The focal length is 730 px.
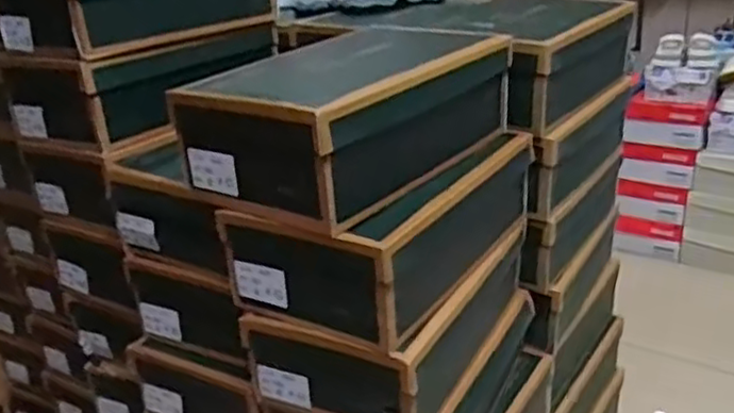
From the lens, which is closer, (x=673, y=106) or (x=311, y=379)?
(x=311, y=379)

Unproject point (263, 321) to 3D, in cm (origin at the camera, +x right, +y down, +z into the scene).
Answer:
(-10.3, 11.5, 72.3)

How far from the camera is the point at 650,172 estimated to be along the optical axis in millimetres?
2086

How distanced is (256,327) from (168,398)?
239 millimetres

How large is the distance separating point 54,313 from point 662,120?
1635mm

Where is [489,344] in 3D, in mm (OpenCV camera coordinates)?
(141, 158, 834)

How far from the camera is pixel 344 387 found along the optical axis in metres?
0.710

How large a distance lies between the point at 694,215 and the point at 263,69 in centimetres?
165.9

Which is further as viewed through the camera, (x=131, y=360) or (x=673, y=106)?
(x=673, y=106)

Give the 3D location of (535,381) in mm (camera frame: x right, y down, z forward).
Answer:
(221, 229, 954)

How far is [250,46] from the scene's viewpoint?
3.321 feet

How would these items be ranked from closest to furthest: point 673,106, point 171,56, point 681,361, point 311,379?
1. point 311,379
2. point 171,56
3. point 681,361
4. point 673,106

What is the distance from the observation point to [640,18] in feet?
8.145

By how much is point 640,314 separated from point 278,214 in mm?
1392

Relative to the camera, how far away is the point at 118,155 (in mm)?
853

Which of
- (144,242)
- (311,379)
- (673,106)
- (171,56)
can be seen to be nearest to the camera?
(311,379)

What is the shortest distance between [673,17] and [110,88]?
2166 mm

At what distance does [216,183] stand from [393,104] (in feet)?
0.606

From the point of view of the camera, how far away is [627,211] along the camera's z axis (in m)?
2.119

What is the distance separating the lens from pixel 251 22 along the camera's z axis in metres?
1.002

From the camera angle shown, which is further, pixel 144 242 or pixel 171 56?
pixel 171 56

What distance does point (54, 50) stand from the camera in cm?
87.8

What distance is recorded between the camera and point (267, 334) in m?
0.725
